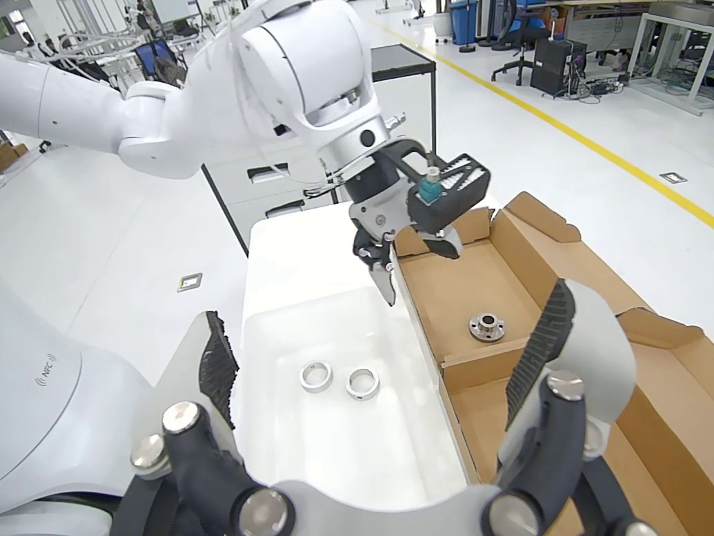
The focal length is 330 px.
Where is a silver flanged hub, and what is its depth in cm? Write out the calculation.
Position in the image: (487, 328)
Edges: (469, 327), (504, 327)
Span in the image = 504 - 469 = 35 px
Real span ≈ 5.7 cm
Distance = focal length × real span / span in the image = 330 × 5.7 / 35 = 53.7 cm
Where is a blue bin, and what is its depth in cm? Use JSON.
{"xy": [462, 27], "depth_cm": 450.2}
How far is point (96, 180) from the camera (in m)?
2.951
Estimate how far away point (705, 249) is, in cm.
154.3
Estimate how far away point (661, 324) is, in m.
0.475
